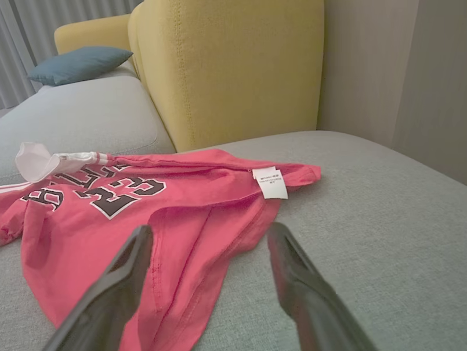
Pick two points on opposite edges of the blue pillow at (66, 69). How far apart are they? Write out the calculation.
Physical size: about 55.1 cm
Endpoints: (34, 80), (126, 50)
Apparent size = sqrt((126 - 34)^2 + (80 - 50)^2) = 97 px
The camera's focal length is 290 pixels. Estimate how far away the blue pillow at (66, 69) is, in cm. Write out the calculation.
Depth = focal length * physical size / apparent size = 290 * 55.1 / 97 = 164.7 cm
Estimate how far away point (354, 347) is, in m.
0.062
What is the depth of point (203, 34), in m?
0.484
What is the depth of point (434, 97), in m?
0.454
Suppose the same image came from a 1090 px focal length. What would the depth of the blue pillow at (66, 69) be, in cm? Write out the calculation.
Depth = focal length * physical size / apparent size = 1090 * 55.1 / 97 = 619.2 cm
